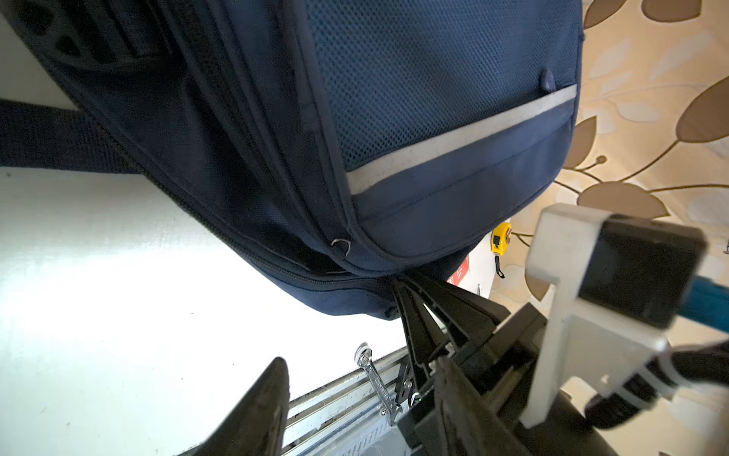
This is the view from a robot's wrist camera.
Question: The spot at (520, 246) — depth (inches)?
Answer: 25.1

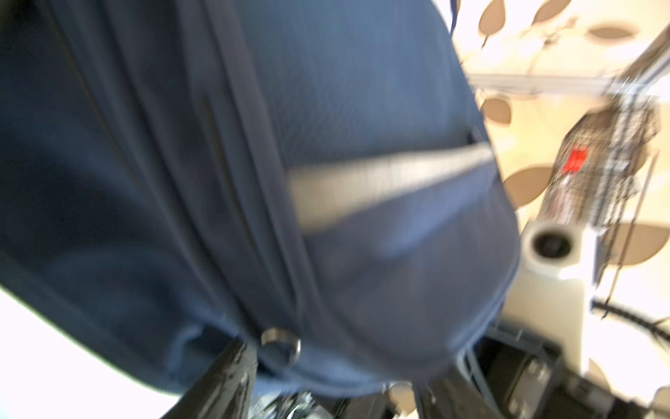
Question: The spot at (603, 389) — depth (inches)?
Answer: 5.0

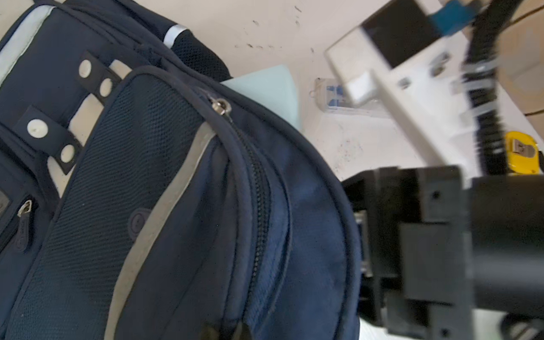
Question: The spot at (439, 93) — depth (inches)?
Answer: 5.8

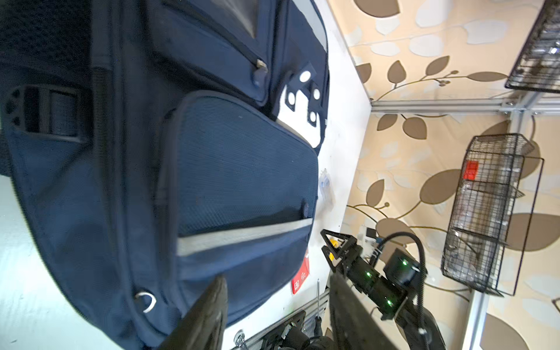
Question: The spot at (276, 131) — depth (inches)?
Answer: 8.2

